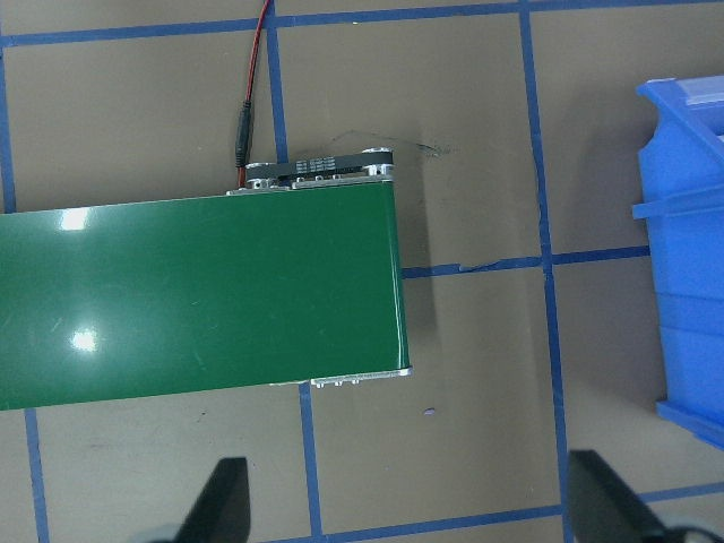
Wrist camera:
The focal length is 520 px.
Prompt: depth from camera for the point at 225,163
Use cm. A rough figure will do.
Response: 47

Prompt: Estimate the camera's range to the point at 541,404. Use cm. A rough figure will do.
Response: 49

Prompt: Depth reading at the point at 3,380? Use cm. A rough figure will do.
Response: 39

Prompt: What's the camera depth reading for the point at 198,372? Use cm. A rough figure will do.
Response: 40

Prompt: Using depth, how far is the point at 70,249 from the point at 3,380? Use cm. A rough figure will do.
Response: 11

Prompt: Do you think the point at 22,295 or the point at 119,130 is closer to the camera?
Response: point at 22,295

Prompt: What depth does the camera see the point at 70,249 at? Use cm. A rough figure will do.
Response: 40

